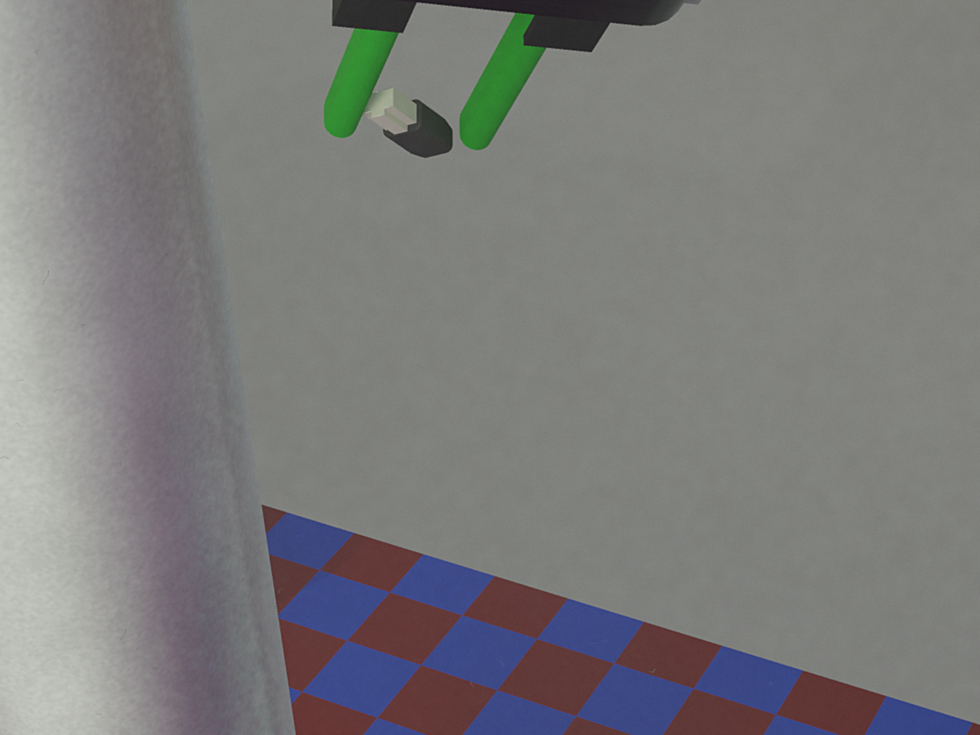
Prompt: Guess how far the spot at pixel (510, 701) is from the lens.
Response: around 79.6 cm

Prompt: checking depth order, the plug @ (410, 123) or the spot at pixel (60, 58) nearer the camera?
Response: the spot at pixel (60, 58)

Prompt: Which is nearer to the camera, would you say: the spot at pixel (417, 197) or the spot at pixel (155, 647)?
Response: the spot at pixel (155, 647)

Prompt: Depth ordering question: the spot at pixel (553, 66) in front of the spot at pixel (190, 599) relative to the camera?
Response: no

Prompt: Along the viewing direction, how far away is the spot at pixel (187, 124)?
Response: around 24.5 cm

